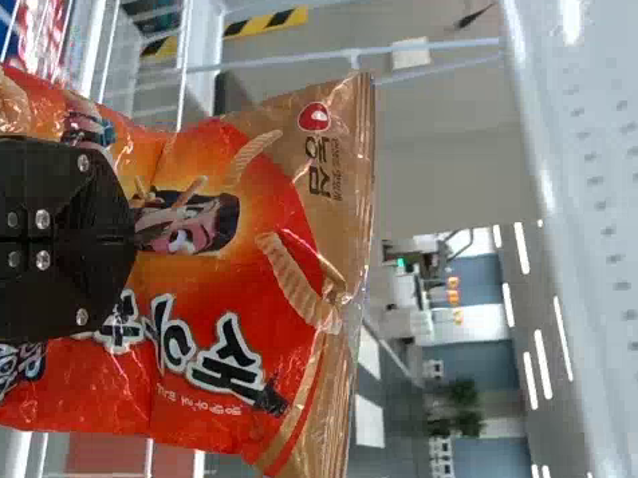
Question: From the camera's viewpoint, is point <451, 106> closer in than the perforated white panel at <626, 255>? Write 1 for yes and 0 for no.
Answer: 0

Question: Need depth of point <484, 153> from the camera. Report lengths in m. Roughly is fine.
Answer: 1.80 metres.

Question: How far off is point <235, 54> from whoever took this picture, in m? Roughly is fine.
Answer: 2.05 metres.

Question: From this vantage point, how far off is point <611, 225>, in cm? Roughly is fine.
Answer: 30 centimetres.

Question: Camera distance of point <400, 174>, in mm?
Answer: 1908 millimetres.

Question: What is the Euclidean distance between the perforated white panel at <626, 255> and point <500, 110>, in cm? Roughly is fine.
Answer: 149 centimetres.

